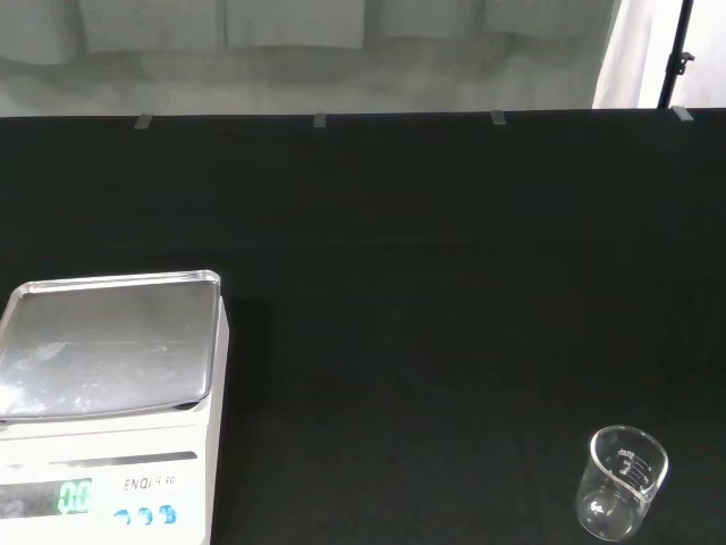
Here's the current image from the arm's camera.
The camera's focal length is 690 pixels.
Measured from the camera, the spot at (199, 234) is 81.5 cm away.
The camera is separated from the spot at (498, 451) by 59.0 cm.
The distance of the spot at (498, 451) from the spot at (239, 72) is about 90.8 cm.
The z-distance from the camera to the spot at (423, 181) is 90.9 cm.
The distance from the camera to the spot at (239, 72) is 125.7 cm.
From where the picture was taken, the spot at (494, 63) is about 129.0 cm away.
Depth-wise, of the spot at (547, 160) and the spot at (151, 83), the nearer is the spot at (547, 160).
